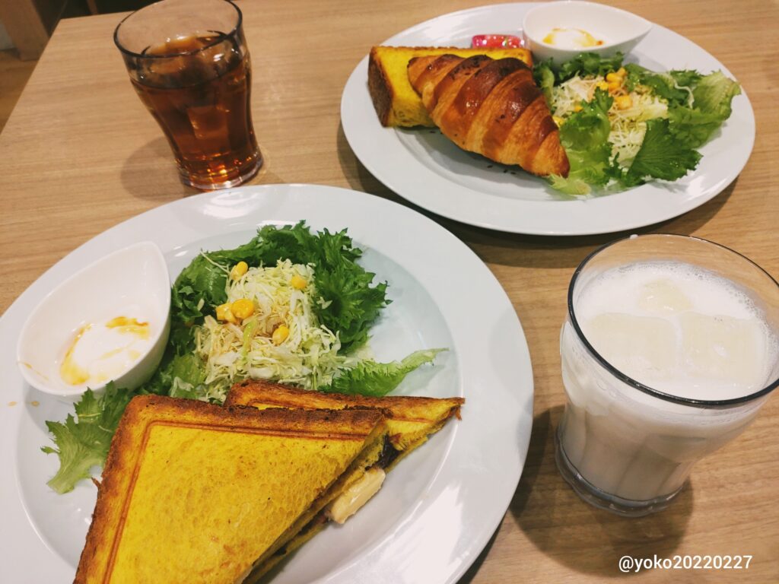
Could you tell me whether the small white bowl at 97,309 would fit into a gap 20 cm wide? yep
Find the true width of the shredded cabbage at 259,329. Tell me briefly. Somewhere near 6.7 cm.
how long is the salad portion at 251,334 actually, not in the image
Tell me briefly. 19.1 cm.
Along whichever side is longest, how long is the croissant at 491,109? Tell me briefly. I make the croissant at 491,109 about 11.4 cm.
